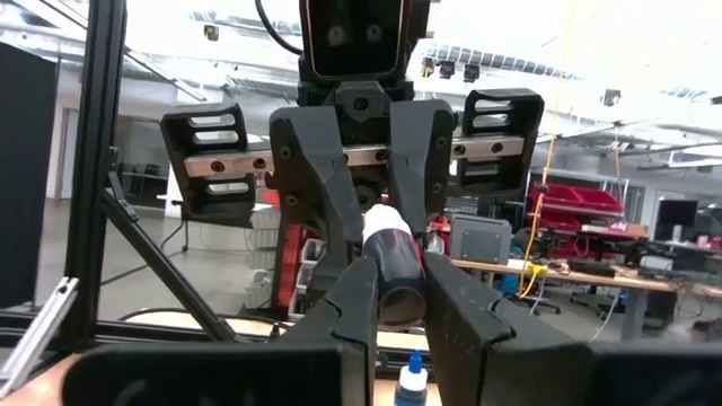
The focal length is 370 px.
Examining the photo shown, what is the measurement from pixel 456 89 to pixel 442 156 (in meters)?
4.295

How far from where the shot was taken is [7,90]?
6.987ft

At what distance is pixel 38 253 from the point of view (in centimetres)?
245.6

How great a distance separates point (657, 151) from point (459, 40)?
2.988 metres

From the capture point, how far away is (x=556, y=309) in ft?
12.045

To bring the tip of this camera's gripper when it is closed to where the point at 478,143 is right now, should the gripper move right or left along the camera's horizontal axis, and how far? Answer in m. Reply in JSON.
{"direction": "right", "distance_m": 0.051}

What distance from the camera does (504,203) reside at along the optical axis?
11.720 feet

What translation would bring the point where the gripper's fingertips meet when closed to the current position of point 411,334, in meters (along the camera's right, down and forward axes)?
(0.081, 0.232, 0.595)

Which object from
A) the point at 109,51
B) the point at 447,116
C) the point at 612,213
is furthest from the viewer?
the point at 612,213

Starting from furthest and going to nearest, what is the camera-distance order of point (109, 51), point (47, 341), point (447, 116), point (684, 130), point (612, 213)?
point (684, 130)
point (612, 213)
point (109, 51)
point (47, 341)
point (447, 116)

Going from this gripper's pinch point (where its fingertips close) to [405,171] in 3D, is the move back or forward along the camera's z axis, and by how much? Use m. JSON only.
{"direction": "forward", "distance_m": 0.039}

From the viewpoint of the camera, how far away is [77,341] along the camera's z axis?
19.86 inches

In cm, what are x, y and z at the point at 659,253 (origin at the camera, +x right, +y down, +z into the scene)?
(264.3, 43.0, 321.8)

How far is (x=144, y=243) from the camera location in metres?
0.508

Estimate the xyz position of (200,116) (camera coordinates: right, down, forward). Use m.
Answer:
(-0.077, -0.042, 0.171)

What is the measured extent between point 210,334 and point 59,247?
3.850 meters

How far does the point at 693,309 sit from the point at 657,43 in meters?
2.580

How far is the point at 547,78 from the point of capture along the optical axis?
4056 millimetres

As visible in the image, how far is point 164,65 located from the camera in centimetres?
441.4

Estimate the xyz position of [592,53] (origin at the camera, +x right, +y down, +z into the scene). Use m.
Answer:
(2.383, -1.579, 3.748)

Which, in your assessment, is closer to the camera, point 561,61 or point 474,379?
point 474,379

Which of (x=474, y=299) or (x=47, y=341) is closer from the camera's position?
(x=474, y=299)

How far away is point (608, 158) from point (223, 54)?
16.034ft

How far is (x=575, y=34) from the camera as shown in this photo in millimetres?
3550

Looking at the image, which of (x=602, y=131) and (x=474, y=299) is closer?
(x=474, y=299)

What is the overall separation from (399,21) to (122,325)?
61.8 cm

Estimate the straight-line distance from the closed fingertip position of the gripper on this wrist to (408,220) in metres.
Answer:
0.026
